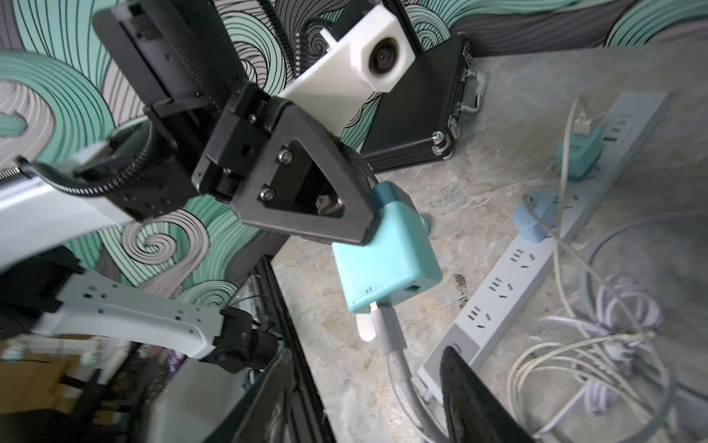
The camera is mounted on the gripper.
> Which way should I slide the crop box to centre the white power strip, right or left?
right
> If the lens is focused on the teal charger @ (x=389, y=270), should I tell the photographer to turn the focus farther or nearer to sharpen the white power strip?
farther
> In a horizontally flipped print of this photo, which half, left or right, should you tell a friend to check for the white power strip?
left
